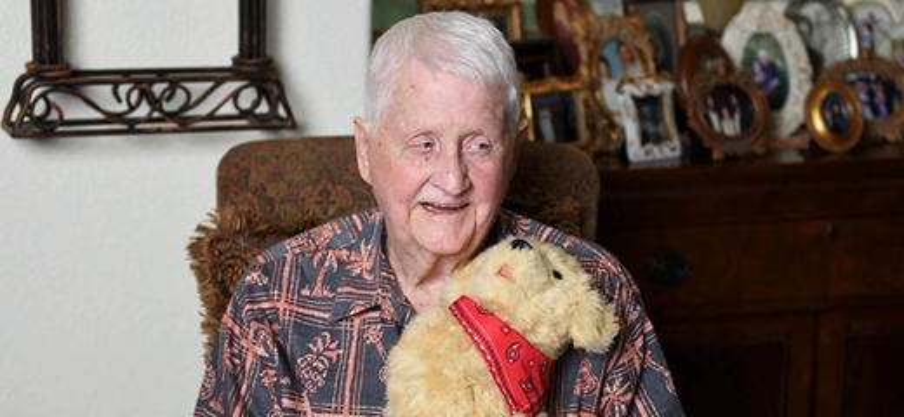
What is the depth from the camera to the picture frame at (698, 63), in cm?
263.1
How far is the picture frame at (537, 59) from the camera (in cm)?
252.5
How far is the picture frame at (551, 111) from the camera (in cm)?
247.7
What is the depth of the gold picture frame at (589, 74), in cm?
254.7
